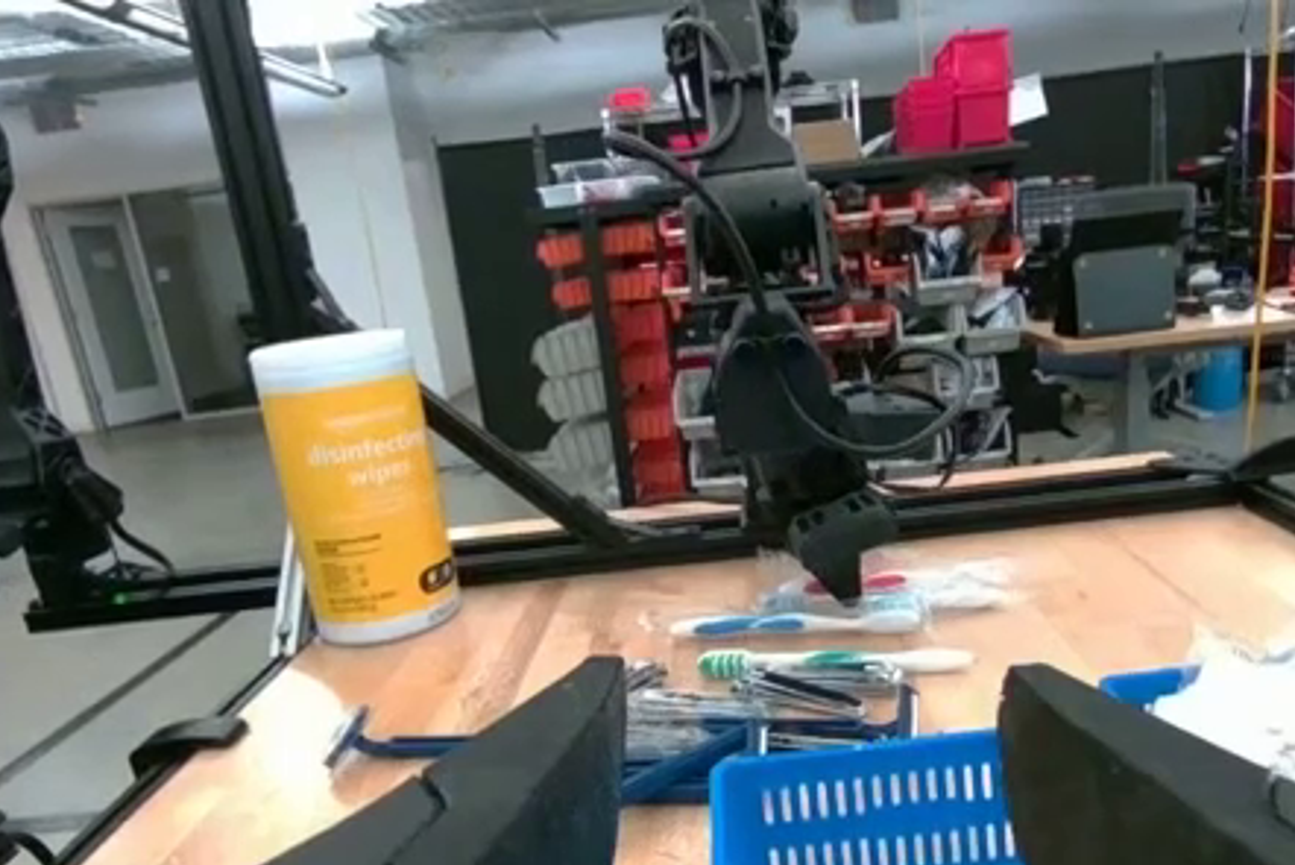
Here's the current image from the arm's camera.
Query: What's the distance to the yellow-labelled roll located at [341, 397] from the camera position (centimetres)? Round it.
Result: Roughly 63cm
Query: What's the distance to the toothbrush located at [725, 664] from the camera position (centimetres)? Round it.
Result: Roughly 56cm
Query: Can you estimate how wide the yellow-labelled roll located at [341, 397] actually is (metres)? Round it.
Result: Roughly 0.10m
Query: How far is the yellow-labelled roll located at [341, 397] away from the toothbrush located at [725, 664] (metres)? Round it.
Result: Roughly 0.31m
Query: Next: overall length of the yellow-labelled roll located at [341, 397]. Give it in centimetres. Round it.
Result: Roughly 21cm
